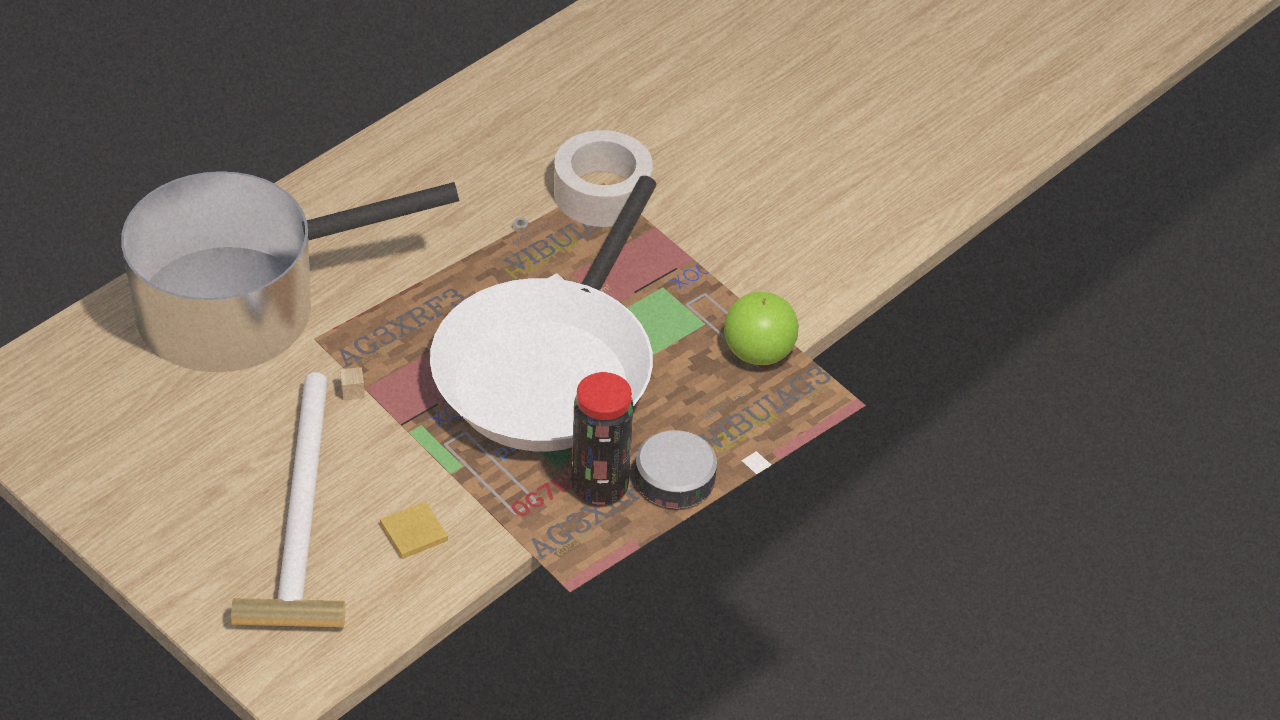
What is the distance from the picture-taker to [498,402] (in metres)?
2.678

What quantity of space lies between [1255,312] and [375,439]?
176.5cm

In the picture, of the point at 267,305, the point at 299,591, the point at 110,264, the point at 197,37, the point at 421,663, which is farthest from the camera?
the point at 197,37

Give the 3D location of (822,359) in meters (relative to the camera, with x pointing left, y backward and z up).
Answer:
(-0.278, -3.773, 0.001)

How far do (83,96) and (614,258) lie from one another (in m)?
1.640

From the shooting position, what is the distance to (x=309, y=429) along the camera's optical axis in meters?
2.613

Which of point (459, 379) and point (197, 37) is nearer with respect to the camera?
point (459, 379)

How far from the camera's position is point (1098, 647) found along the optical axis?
11.223ft

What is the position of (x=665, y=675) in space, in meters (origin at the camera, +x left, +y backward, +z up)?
(-0.035, -3.357, -0.427)

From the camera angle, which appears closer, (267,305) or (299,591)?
(299,591)

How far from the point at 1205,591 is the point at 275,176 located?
5.247 feet

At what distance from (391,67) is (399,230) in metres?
1.386

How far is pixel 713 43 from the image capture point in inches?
122.67

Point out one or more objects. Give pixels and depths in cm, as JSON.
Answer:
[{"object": "jar", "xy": [602, 438], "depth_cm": 250.8}, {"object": "can", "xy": [675, 469], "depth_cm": 258.3}]

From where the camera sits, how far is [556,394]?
269.0 centimetres

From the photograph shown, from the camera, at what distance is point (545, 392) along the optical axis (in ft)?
8.829

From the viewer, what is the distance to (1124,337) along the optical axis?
3832 millimetres

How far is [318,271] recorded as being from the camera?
2810 mm
